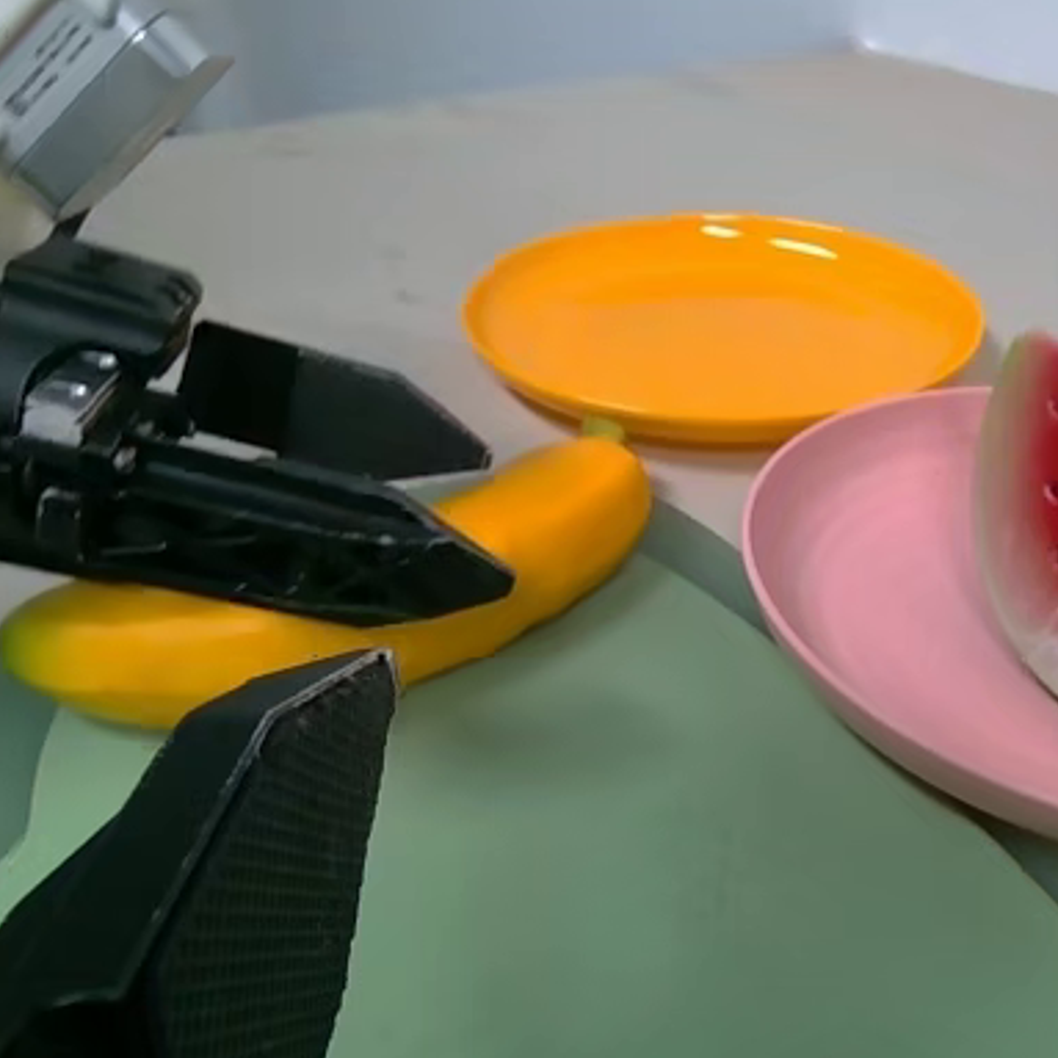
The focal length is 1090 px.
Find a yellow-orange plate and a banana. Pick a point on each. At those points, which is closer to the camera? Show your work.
Yellow-orange plate: pixel (636, 296), depth ≈ 45.7 cm
Banana: pixel (133, 656), depth ≈ 22.3 cm
Depths: 22.3 < 45.7
Closer: banana
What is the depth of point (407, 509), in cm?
20.7
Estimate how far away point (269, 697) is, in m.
0.082
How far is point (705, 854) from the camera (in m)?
0.222
